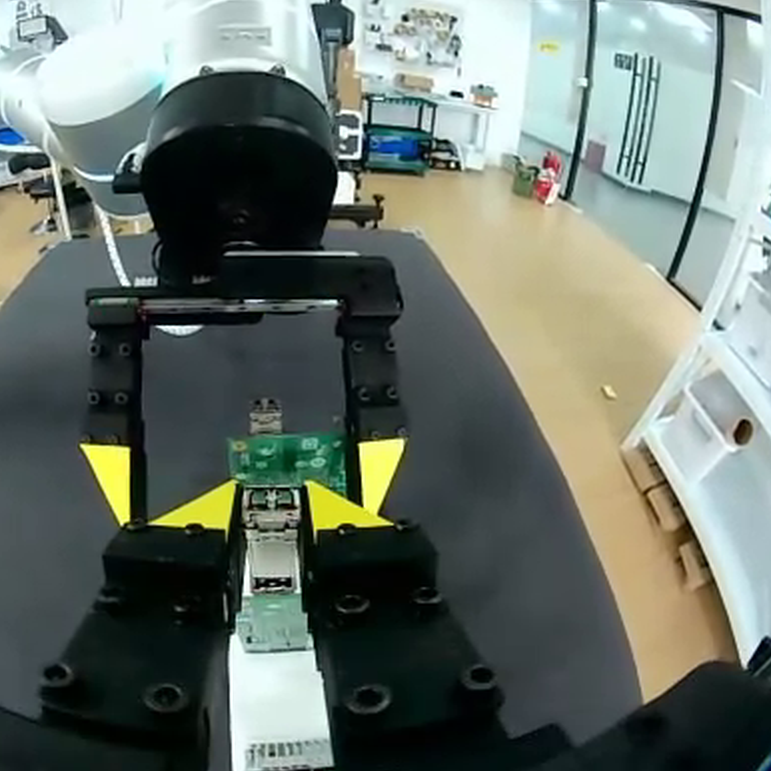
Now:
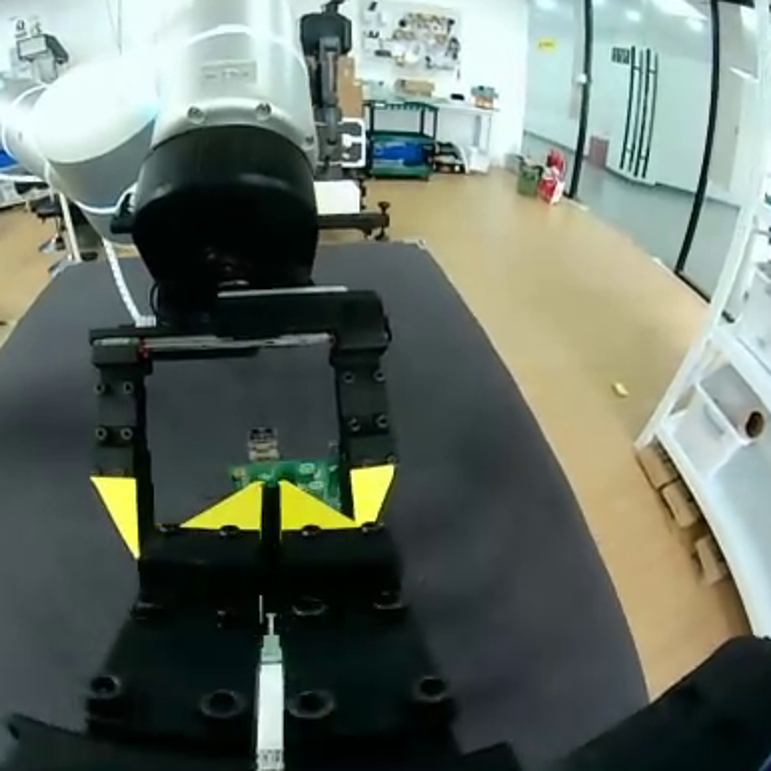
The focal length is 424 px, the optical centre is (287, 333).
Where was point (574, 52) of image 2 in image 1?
[576, 56]
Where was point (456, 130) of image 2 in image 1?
[453, 127]
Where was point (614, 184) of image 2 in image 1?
[609, 189]
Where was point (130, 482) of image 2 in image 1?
[124, 451]
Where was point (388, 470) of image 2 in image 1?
[398, 444]
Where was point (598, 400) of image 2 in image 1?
[586, 400]
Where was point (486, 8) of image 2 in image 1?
[489, 8]
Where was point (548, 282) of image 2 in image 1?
[540, 282]
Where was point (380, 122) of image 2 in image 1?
[378, 116]
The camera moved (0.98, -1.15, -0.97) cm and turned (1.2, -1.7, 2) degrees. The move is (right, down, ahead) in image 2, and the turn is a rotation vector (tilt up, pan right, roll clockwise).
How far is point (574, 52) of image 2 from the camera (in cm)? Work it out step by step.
Same point in image 1: (576, 56)
Lens distortion: too large to triangulate
Estimated depth ≈ 266.0 cm
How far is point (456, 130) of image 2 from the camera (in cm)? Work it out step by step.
Same point in image 1: (453, 127)
Lens distortion: too large to triangulate
Estimated depth ≈ 368.9 cm
